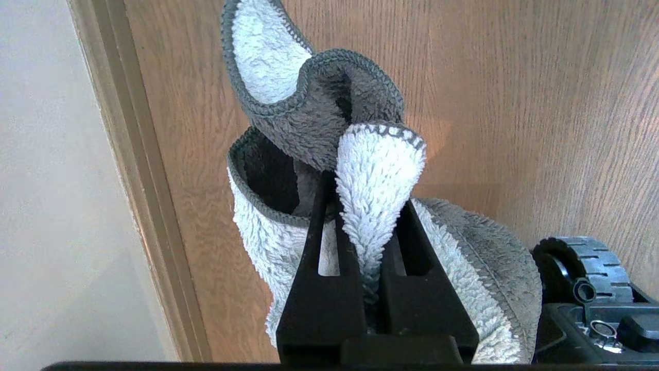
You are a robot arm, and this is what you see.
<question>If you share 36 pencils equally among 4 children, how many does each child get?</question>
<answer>Each child gets 9 pencils.</answer>
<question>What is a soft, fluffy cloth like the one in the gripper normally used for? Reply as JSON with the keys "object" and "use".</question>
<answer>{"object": "fluffy cloth", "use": "wiping, drying or dusting surfaces"}</answer>
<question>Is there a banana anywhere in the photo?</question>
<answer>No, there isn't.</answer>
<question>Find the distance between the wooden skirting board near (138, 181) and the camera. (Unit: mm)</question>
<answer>448 mm</answer>
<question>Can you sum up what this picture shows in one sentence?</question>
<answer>A black gripper holds a fluffy grey-and-white cloth above a wood-look surface, with a pale area on the left and part of a black wheeled object at the lower right.</answer>
